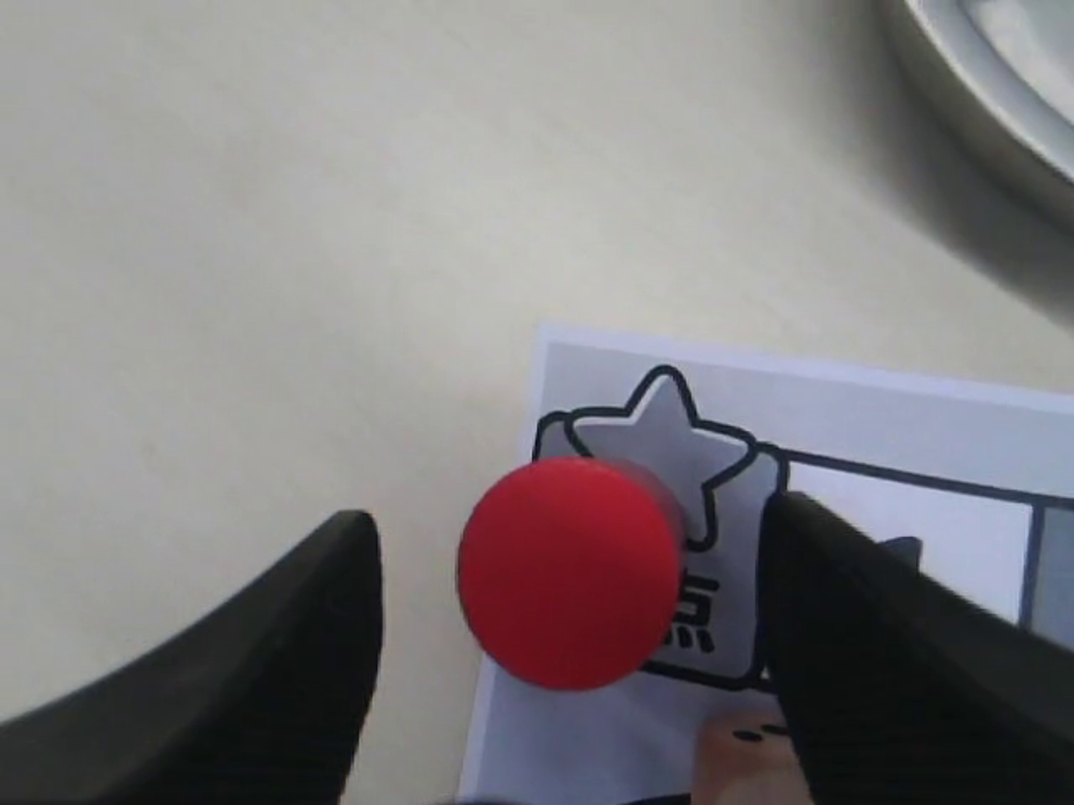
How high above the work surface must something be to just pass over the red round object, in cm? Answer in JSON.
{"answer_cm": 5.5}
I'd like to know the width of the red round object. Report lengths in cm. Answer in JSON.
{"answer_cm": 3.3}
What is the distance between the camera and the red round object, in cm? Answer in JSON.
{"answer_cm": 12.3}
